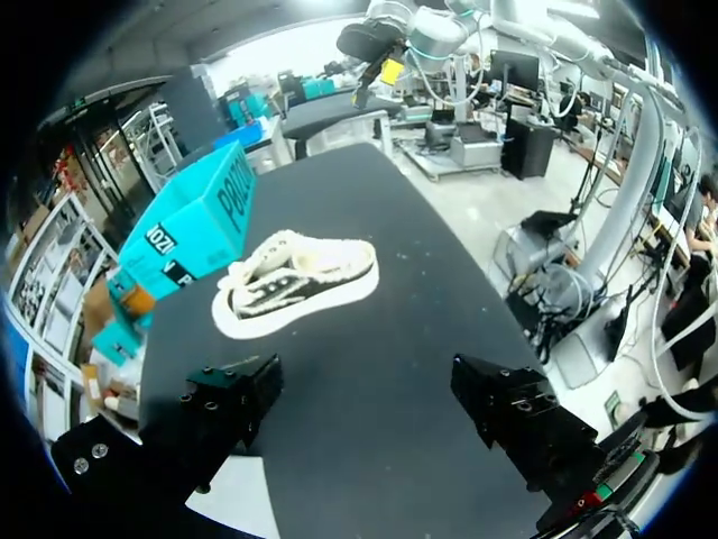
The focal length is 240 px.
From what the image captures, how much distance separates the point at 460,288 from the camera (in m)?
0.32

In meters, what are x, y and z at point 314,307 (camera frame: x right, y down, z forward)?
(-0.072, 0.044, 0.330)

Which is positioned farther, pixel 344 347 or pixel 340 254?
pixel 340 254

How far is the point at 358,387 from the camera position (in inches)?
10.09

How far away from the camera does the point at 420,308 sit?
30.9 centimetres

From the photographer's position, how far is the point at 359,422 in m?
0.23

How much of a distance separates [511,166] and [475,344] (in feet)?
7.25

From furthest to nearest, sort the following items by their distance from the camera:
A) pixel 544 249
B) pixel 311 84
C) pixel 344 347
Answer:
pixel 311 84
pixel 544 249
pixel 344 347

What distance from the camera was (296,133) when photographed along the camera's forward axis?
111.6 cm

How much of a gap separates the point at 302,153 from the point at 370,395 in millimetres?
1381

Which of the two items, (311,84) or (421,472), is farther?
(311,84)

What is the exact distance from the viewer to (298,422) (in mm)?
236

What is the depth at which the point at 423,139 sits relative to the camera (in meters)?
2.22

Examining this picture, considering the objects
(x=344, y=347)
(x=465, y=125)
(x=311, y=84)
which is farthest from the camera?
(x=311, y=84)

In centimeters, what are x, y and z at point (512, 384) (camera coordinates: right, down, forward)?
(5.3, 3.9, 6.7)

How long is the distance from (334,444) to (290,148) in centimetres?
163.0

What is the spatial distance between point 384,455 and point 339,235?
354mm

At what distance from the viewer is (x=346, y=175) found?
0.57 m

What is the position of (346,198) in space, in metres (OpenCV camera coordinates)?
(-0.043, -0.171, 0.501)

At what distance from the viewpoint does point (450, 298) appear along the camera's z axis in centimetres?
31.0

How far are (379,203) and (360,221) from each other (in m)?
0.07

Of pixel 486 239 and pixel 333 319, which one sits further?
pixel 486 239

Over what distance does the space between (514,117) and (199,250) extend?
7.898ft
